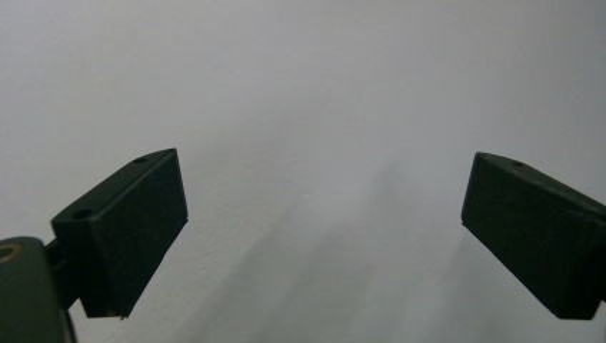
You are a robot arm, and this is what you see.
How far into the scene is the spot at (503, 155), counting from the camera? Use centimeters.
It's about 15.0 cm away.
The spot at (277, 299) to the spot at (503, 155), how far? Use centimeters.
Just about 12.5 cm.
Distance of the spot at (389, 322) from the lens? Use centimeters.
It's 11.8 cm away.
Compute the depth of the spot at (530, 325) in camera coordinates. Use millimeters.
About 114 mm from the camera.
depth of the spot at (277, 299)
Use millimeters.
125 mm from the camera.
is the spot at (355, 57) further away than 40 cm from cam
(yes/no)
no
